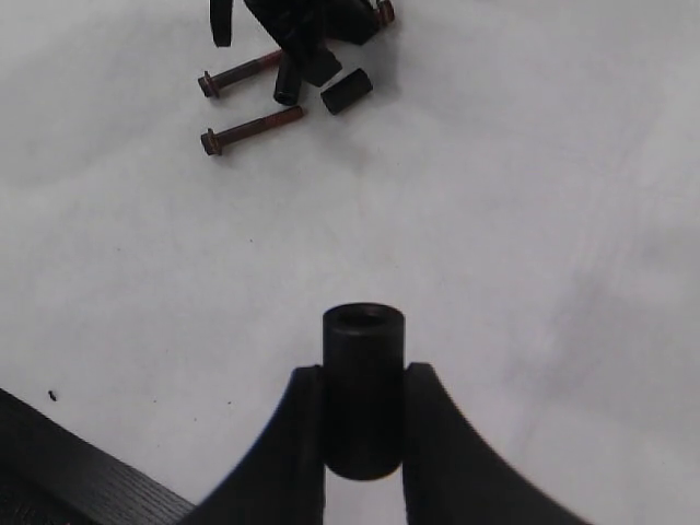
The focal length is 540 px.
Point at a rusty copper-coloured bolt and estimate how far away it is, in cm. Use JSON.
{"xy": [214, 142], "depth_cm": 38.4}
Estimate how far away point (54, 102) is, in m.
0.423
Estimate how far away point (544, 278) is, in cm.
34.6
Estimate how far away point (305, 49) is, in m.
0.323
